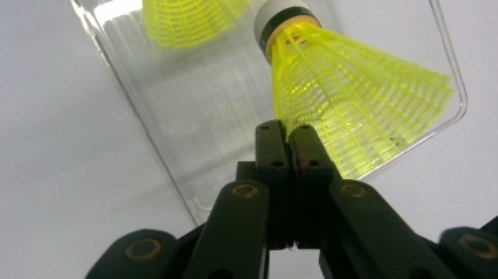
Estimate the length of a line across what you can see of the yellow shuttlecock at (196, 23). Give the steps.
True span ~ 5.3 cm
Endpoints: (144, 23), (233, 23)
Span in the image = 233 - 144 = 89 px
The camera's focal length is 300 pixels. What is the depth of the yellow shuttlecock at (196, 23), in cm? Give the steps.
Depth = focal length * true span / span in the image = 300 * 5.3 / 89 = 17.9 cm
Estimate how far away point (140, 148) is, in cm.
18.4
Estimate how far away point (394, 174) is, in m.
0.24
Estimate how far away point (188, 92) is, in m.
0.19
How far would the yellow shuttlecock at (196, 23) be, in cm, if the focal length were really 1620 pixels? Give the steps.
Depth = focal length * true span / span in the image = 1620 * 5.3 / 89 = 96.5 cm
